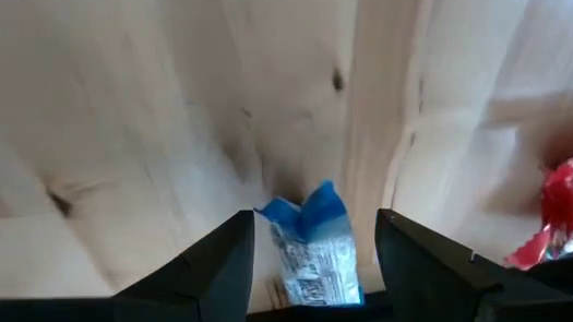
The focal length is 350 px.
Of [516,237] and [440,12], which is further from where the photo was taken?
[516,237]

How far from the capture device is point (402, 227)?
0.297 feet

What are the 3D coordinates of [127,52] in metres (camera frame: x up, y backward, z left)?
(0.024, -0.080, 0.036)

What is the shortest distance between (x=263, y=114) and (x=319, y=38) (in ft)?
0.08

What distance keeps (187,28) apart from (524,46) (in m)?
0.09

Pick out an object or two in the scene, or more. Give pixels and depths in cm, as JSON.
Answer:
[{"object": "blue-and-white candy bar", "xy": [310, 248], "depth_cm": 11.6}]

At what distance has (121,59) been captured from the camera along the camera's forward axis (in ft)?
0.26

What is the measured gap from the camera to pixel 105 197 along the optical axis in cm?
10.6

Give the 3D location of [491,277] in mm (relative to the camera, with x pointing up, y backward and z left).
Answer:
(-21, -65, -38)

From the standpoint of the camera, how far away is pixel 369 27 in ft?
0.28

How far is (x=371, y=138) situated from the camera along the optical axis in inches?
4.32

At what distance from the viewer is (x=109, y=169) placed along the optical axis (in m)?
0.10

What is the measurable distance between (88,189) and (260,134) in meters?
0.05

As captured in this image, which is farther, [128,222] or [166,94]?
[128,222]

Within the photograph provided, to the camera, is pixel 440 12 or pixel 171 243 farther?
pixel 171 243

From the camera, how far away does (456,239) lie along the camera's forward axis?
0.16 m

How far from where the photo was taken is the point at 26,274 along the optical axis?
4.84 inches

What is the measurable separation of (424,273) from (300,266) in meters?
0.06
